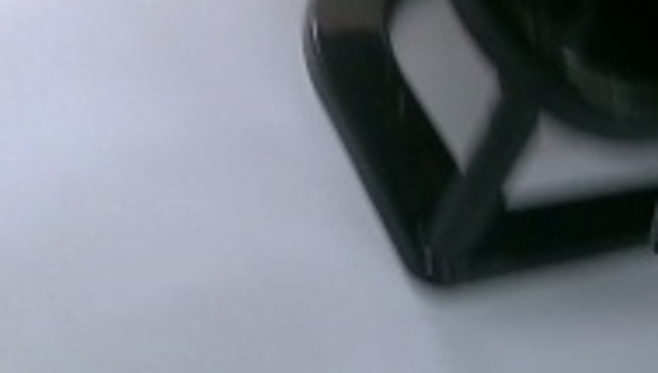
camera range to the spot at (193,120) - 31 cm
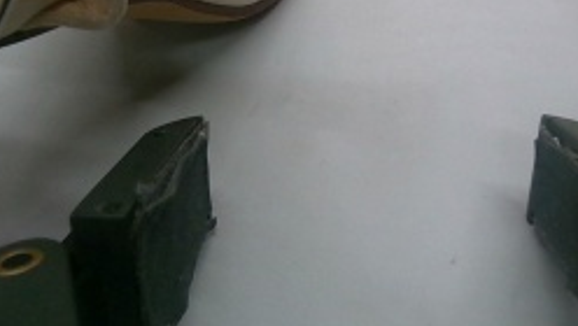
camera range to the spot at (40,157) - 12 cm
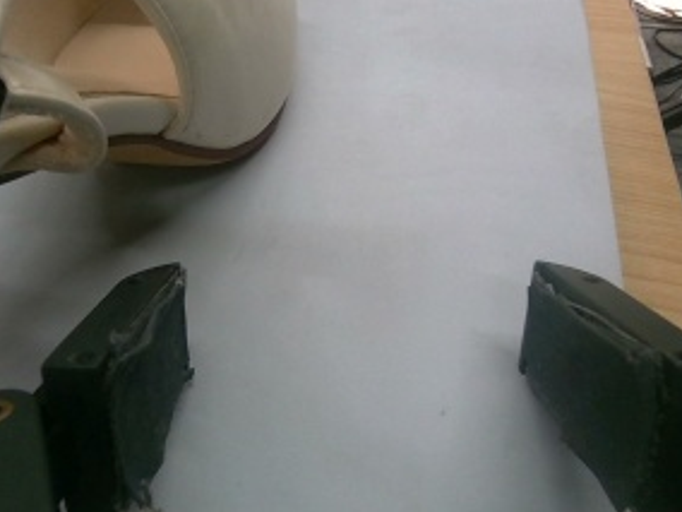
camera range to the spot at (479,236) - 13 cm
